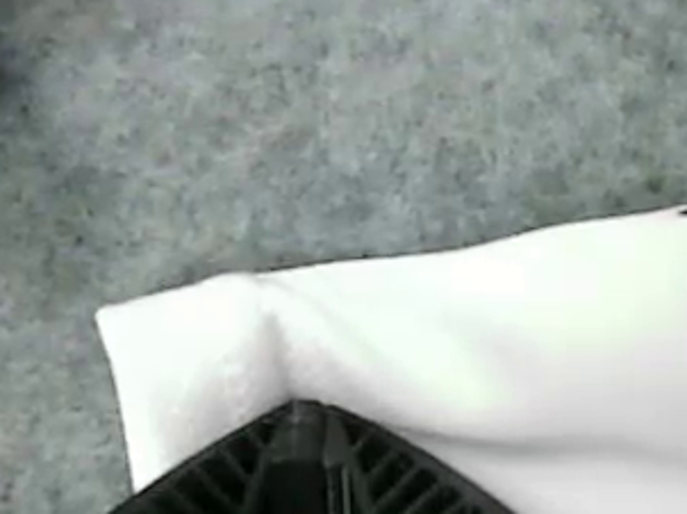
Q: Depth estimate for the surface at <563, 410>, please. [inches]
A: 4.6
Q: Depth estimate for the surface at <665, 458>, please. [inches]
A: 4.5
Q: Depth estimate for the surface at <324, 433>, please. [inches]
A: 4.5
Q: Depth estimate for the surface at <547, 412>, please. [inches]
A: 4.6
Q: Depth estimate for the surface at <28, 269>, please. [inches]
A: 5.0
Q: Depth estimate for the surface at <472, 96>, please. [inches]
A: 4.7
